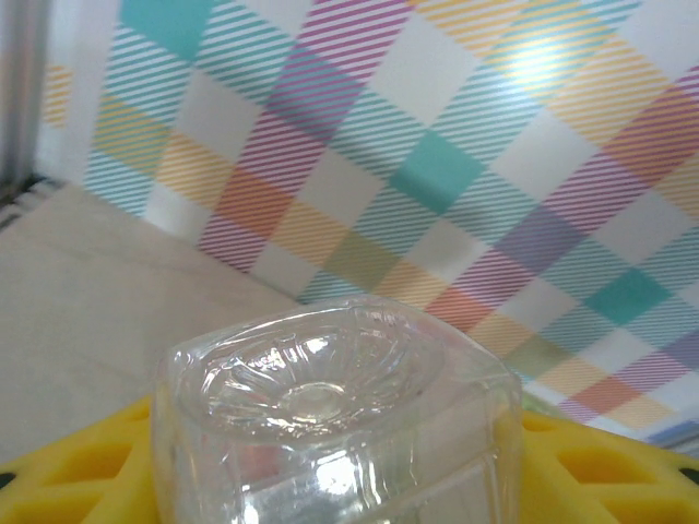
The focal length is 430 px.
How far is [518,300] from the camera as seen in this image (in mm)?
646

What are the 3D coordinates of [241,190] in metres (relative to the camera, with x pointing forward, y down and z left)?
(0.578, -0.098, 0.136)

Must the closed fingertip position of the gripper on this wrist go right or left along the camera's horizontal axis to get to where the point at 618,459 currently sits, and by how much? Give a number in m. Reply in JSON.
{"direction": "right", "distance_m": 0.041}

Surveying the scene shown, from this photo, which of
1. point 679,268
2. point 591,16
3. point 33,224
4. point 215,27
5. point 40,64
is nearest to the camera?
point 591,16

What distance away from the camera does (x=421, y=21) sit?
42.5cm

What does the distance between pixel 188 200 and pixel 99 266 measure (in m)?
0.143

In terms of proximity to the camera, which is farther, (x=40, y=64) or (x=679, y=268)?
(x=679, y=268)

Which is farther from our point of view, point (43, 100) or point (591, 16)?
point (43, 100)

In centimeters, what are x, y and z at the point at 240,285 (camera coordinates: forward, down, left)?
(64.9, 3.3, 15.5)

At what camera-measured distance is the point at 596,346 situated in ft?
2.261

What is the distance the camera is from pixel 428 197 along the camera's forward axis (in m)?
0.551

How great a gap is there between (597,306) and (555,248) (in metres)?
0.137

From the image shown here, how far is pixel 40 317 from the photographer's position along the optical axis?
1.537 feet

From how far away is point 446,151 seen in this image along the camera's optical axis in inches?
20.04

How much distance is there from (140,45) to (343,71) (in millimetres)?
228

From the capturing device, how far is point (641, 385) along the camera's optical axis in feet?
2.421

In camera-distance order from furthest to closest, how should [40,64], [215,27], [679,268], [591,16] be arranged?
[679,268]
[40,64]
[215,27]
[591,16]

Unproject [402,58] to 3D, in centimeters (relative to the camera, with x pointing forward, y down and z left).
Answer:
(45.0, -21.6, -6.2)

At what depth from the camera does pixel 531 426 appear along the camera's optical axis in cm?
7.6

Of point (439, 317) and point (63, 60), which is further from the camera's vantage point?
point (439, 317)

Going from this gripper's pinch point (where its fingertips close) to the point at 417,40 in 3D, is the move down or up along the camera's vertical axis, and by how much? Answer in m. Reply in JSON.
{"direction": "up", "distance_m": 0.264}

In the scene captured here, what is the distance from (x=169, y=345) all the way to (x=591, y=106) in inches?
21.92

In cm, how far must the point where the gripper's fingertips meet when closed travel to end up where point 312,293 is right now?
59.4

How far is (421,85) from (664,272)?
42.8cm

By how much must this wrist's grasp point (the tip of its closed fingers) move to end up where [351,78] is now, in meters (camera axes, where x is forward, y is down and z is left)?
(0.375, -0.238, -0.008)

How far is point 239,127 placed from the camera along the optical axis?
52.0 cm
